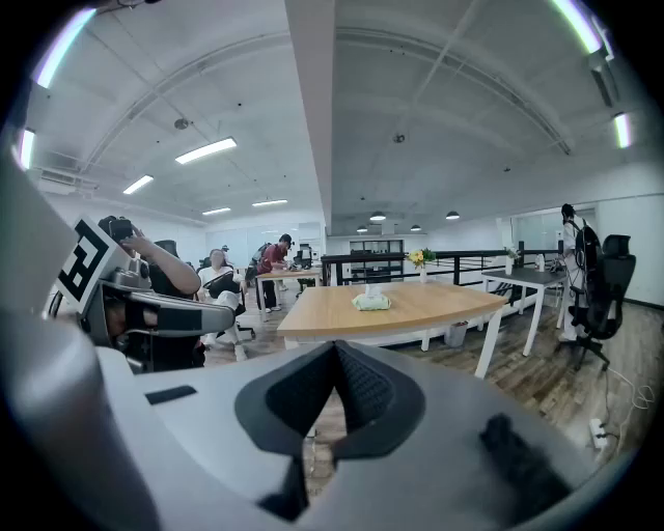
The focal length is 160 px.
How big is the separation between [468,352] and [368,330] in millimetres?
1531

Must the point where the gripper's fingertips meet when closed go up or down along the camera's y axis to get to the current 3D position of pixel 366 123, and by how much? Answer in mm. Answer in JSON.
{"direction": "up", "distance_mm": 2771}

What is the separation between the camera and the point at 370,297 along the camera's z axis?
72.4 cm

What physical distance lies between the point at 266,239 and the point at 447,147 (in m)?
6.187

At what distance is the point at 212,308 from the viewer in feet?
0.408

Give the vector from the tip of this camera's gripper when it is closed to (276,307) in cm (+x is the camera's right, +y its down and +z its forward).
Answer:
(-119.6, 81.6, 295.3)

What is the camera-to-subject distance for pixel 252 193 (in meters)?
5.182

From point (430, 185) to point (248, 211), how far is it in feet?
21.519

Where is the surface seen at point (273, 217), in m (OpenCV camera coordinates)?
(-2.294, -1.792, 5.486)

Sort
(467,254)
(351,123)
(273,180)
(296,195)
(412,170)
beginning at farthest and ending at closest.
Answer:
(296,195) → (273,180) → (412,170) → (351,123) → (467,254)

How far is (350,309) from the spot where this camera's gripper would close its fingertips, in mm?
670

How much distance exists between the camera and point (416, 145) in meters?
2.852

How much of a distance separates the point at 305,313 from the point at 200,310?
25.07 inches

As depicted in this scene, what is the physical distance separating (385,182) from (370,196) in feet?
3.325

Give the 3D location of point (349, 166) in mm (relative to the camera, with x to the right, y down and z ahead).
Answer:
(380, -2670, 3816)

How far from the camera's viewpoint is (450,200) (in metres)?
4.880

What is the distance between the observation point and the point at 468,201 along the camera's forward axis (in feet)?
14.598

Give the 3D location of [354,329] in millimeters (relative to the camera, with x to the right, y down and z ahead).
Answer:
(72, 241, 563)

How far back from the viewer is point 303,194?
211.80 inches

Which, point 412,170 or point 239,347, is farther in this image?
point 412,170

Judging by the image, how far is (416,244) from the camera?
632.3cm

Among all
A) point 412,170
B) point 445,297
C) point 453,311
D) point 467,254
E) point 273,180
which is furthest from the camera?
point 273,180

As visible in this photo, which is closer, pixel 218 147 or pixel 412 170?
pixel 218 147

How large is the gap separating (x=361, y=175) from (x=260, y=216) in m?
3.835

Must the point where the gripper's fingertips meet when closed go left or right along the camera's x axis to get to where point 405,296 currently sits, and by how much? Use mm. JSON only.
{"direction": "right", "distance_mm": 440}

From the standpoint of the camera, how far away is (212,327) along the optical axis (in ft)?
0.394
